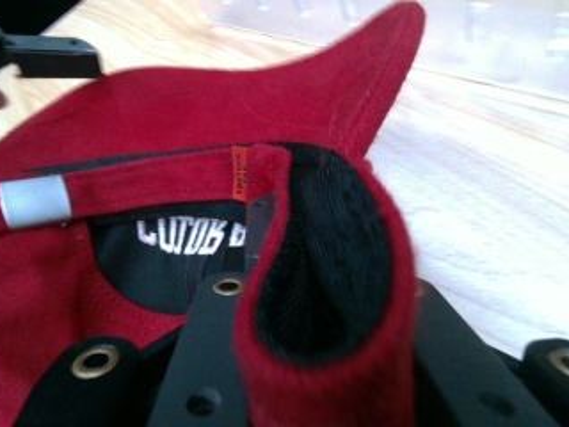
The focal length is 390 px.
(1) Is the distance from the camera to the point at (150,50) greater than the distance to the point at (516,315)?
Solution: yes
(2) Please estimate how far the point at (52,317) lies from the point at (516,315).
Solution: roughly 19.8 centimeters
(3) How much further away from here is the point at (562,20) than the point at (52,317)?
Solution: roughly 3.5 centimeters
